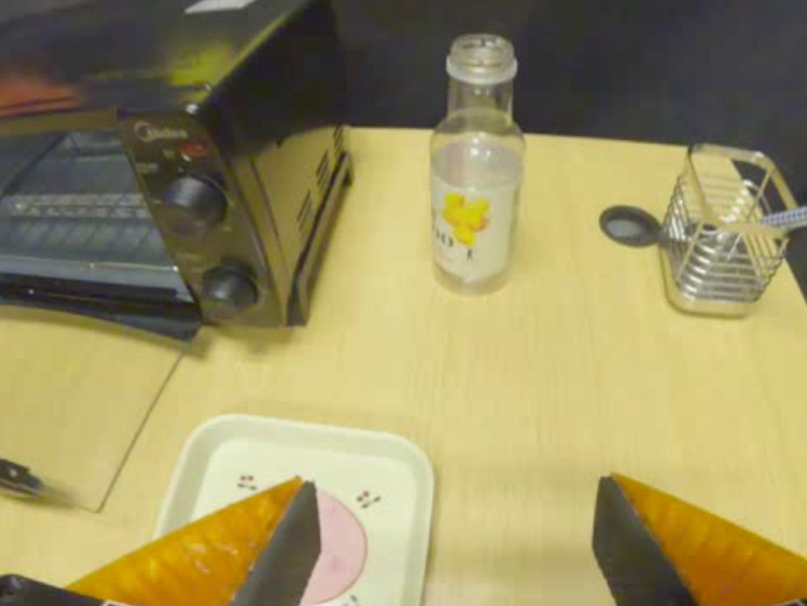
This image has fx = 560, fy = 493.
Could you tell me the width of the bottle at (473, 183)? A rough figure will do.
~6 centimetres
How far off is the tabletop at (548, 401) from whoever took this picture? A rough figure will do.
~34 centimetres
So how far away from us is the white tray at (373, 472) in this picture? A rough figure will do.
~30 centimetres
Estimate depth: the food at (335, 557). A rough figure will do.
~26 centimetres
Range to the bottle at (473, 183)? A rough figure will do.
~34 centimetres
